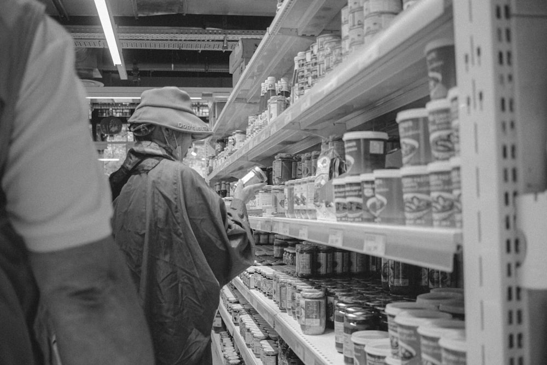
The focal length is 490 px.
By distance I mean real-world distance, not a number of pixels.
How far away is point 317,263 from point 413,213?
147cm

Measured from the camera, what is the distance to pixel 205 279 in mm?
2297

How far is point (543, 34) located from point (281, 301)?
6.30 feet

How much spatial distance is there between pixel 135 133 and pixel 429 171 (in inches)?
76.6

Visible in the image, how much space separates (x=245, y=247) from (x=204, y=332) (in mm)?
457

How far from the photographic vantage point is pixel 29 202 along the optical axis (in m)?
0.64

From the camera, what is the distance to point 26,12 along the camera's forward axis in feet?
2.20

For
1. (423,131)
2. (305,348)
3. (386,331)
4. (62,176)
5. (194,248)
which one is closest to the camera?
(62,176)

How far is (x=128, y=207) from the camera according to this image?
2.35m

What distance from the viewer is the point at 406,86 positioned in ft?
5.57

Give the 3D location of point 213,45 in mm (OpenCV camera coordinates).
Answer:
(-830, -1894, 6793)

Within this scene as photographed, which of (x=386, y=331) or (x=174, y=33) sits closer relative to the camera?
(x=386, y=331)

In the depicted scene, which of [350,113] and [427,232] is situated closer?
[427,232]

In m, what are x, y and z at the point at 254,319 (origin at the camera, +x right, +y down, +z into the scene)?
(-0.15, 1.03, 3.69)

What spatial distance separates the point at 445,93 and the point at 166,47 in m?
6.29

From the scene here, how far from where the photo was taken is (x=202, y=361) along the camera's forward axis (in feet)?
7.87

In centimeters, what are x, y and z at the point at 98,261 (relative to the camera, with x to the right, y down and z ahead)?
(-24, 11, 66)

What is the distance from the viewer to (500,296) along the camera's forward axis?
0.79 m

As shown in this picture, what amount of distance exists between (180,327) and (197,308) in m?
0.11

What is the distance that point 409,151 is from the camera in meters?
1.13

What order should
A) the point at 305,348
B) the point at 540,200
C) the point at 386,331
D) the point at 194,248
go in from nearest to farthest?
the point at 540,200 → the point at 386,331 → the point at 305,348 → the point at 194,248

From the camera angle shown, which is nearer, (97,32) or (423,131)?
(423,131)

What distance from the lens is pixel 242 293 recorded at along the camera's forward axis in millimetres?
3814
